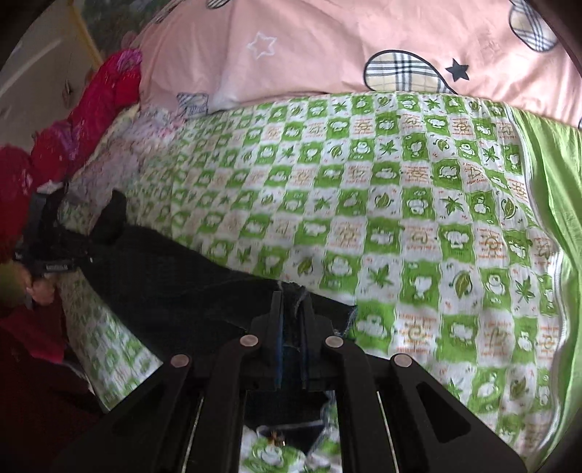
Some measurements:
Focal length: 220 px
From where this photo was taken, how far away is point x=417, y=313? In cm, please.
Point x=417, y=313 sits about 16.1cm away.

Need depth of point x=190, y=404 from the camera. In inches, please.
Estimated at 2.1in.

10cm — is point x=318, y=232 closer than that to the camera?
no

